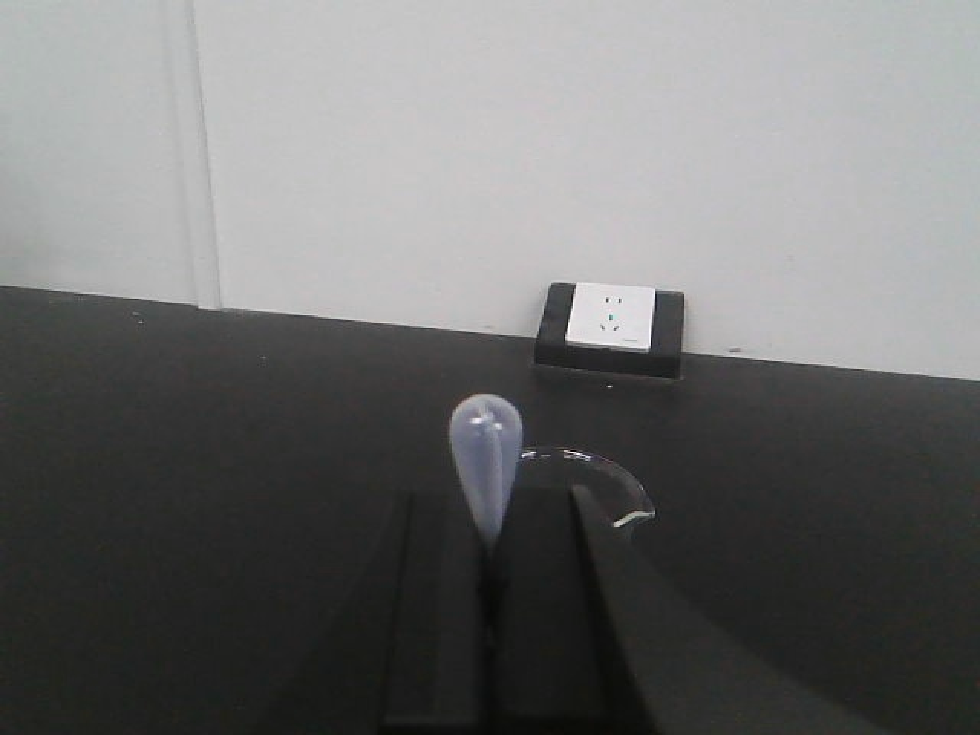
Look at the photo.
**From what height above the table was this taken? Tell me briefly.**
The lens's height over the table is 26.8cm.

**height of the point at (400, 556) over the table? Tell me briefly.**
Measured up from the table, the point at (400, 556) is at 21.1cm.

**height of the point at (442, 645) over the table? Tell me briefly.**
Relative to the table, the height of the point at (442, 645) is 21.2cm.

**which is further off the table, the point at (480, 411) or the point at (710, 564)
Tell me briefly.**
The one that's higher is the point at (480, 411).

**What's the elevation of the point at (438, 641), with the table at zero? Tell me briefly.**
The point at (438, 641) is 21.2cm above the table.

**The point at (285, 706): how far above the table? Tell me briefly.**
Measured up from the table, the point at (285, 706) is at 21.2cm.

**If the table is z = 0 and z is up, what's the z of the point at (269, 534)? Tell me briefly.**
The point at (269, 534) is 0.0cm above the table.

